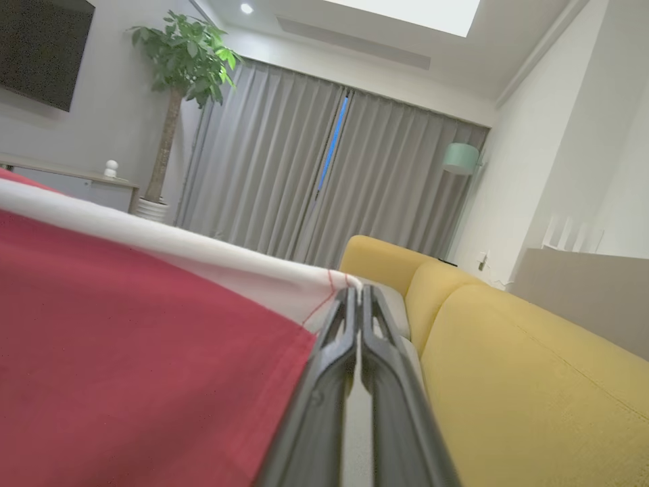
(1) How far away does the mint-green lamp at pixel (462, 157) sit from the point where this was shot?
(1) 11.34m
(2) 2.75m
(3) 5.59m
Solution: (2) 2.75m
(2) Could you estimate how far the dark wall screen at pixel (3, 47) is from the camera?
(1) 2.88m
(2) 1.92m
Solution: (2) 1.92m
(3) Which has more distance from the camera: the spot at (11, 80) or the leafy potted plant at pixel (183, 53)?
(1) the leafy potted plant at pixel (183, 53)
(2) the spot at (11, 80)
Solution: (1) the leafy potted plant at pixel (183, 53)
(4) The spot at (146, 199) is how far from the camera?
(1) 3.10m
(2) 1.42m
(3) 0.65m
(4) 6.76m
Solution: (1) 3.10m
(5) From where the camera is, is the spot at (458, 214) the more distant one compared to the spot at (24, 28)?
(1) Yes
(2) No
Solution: (1) Yes
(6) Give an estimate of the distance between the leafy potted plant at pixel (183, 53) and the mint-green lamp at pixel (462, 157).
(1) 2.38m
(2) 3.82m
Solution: (1) 2.38m
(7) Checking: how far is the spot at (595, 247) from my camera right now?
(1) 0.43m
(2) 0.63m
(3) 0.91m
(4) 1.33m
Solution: (4) 1.33m
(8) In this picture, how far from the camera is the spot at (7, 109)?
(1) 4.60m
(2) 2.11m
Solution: (2) 2.11m
